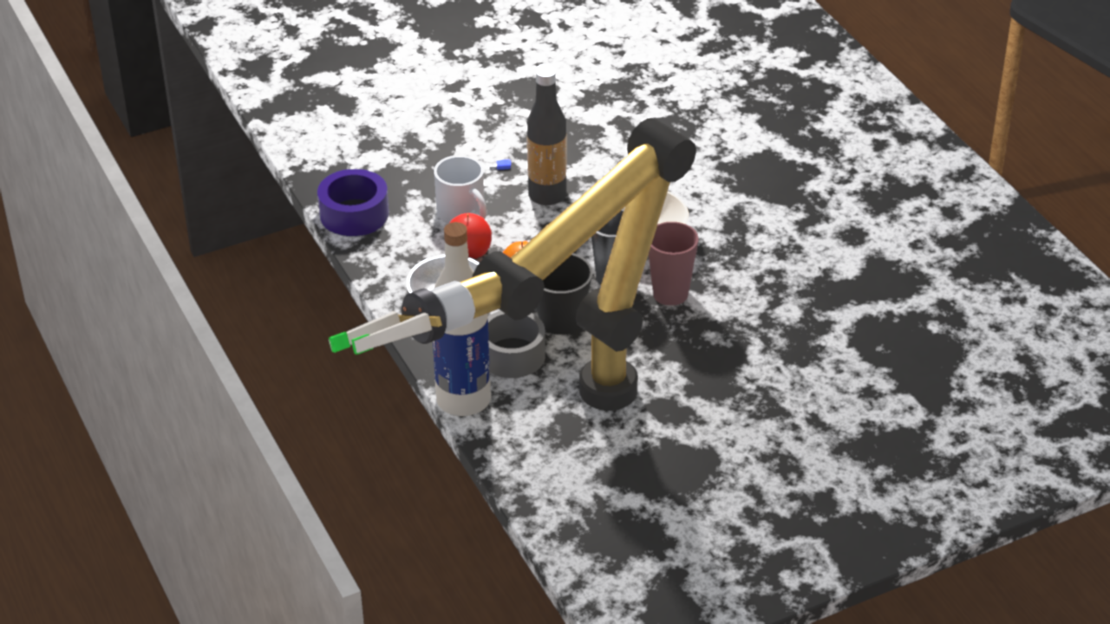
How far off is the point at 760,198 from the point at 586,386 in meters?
0.531

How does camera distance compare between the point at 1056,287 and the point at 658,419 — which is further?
the point at 1056,287

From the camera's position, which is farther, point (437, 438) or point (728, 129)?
point (437, 438)

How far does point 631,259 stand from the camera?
290.4 centimetres

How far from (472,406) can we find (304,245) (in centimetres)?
131.2

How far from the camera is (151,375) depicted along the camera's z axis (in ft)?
9.974

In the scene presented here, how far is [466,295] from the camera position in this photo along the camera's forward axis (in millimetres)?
2665

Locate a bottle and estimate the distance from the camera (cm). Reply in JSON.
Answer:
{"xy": [461, 344], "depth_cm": 293.9}

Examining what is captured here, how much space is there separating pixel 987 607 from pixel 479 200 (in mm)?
1069

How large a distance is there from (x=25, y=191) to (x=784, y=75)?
1272 millimetres

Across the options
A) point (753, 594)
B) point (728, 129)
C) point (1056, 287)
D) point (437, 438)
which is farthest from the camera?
point (437, 438)

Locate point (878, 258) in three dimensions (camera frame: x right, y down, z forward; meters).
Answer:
(0.481, -0.079, 3.273)

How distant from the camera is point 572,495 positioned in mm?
2912

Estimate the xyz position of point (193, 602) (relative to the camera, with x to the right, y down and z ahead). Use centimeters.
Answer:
(-54.7, 44.1, 333.0)

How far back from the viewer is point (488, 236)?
10.664 feet

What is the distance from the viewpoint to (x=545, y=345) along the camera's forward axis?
10.171 feet

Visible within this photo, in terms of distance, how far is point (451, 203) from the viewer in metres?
3.314

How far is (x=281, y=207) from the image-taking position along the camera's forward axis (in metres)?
4.252
